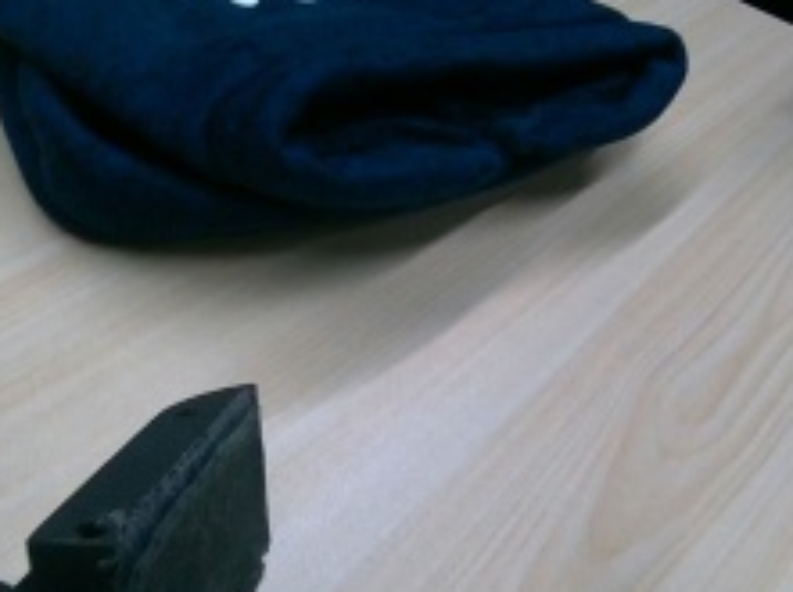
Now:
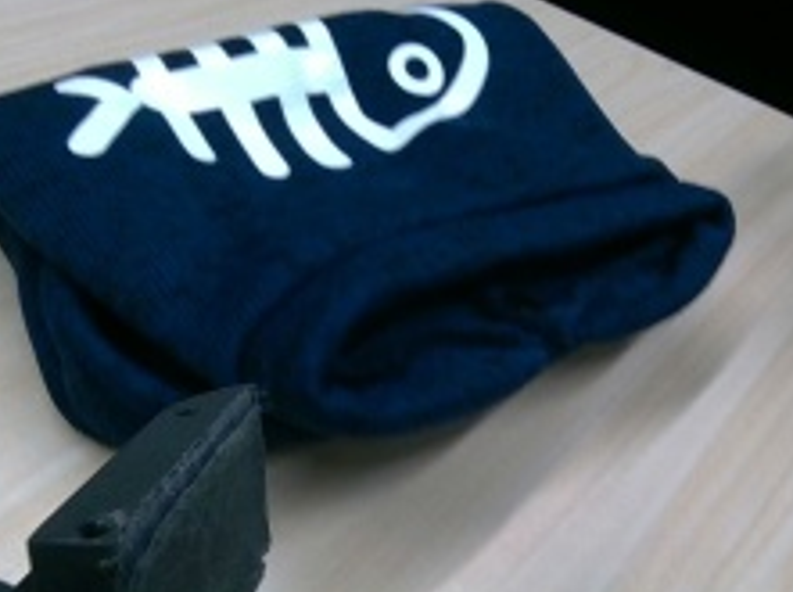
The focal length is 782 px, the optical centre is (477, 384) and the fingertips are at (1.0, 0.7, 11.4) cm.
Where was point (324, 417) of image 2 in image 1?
[286, 173]
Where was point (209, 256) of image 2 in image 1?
[180, 52]
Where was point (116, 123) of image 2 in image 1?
out of view
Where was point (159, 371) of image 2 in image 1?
[132, 150]
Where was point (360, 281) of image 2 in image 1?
[320, 59]
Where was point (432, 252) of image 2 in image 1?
[391, 48]
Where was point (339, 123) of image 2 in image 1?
out of view
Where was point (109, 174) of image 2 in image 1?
out of view
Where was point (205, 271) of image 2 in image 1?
[176, 63]
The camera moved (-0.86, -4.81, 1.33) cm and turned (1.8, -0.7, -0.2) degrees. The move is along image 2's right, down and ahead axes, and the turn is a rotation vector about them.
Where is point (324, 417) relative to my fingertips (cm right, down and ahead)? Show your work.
In image 1: (286, 173)
Lens distortion: small
Corrected for the turn = (286, 173) rotated by (-1.8, 0.7, 0.2) degrees = (298, 199)
Shift in y = 199 - 417 = -218 px
Pixels from centre = 199 - 384 = -185 px
Depth = (focal length × move down - pixels from centre × move ahead) / shift = (782 × (-4.81) - (-185) × 1.33) / (-218) = (-3761.42 - (-246.05)) / (-218) = -3515.37 / (-218) = 16.1 cm
Right of the camera = (x - centre x) × depth / focal length = (324 - 477) × 16.1 / 782 = -3.2 cm
Down from the camera = (y - centre y) × depth / focal length = (417 - 384) × 16.1 / 782 = 0.7 cm
From the fingertips = (right, down, depth) - fingertips = (-3.2, 0.7, 16.1) - (1.0, 0.7, 11.4) = (-4.2, 0.0, 4.7) cm
Would closing now pinch that exact spot? no
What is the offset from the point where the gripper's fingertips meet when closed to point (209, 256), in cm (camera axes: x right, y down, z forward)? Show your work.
In image 1: (180, 52)
Lens distortion: small
Corrected for the turn = (180, 52) rotated by (-1.8, 0.7, 0.2) degrees = (196, 81)
Shift in y = 81 - 256 = -175 px
Pixels from centre = 81 - 384 = -303 px
Depth = (focal length × move down - pixels from centre × move ahead) / shift = (782 × (-4.81) - (-303) × 1.33) / (-175) = (-3761.42 - (-402.99)) / (-175) = -3358.43 / (-175) = 19.2 cm
Right of the camera = (x - centre x) × depth / focal length = (209 - 477) × 19.2 / 782 = -6.6 cm
Down from the camera = (y - centre y) × depth / focal length = (256 - 384) × 19.2 / 782 = -3.1 cm
From the fingertips = (right, down, depth) - fingertips = (-6.6, -3.1, 19.2) - (1.0, 0.7, 11.4) = (-7.6, -3.8, 7.8) cm
Would closing now pinch that exact spot? no
